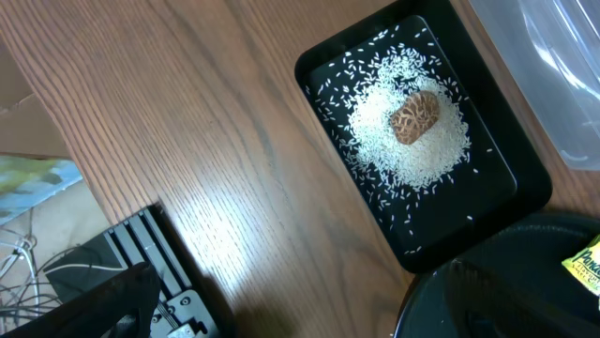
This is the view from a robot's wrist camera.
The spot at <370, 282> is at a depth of 363 mm.
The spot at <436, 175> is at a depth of 361 mm.
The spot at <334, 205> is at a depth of 364 mm.
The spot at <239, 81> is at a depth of 367 mm.
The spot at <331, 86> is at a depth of 362 mm.
